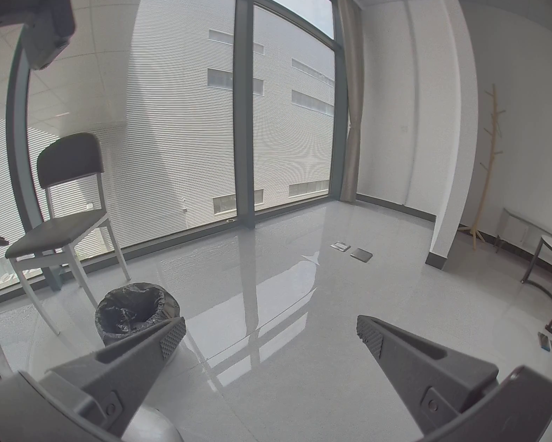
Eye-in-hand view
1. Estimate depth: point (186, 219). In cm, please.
129.0
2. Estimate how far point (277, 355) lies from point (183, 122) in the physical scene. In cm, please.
143.0
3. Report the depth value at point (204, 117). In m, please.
1.174
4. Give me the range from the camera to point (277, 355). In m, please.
0.537
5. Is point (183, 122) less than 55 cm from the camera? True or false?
false
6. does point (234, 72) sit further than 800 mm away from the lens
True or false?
true
